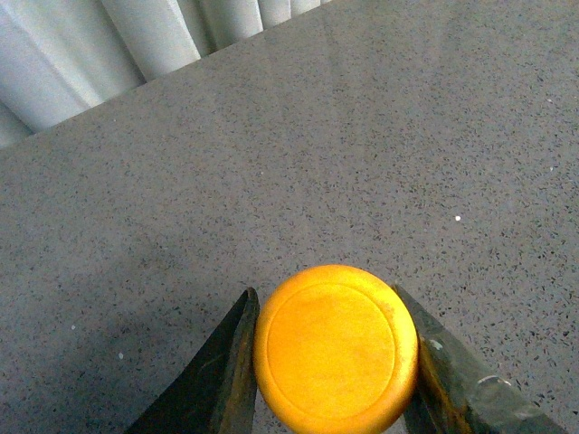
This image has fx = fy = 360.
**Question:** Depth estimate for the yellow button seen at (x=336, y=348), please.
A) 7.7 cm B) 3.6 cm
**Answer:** A

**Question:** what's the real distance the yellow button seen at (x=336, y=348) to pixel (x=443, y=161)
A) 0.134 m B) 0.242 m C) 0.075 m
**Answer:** B

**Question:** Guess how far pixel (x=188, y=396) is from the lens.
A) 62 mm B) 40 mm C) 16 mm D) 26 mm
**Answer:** A

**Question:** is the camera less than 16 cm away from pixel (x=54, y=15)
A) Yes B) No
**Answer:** B

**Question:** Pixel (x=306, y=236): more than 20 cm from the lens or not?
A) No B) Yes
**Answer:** B

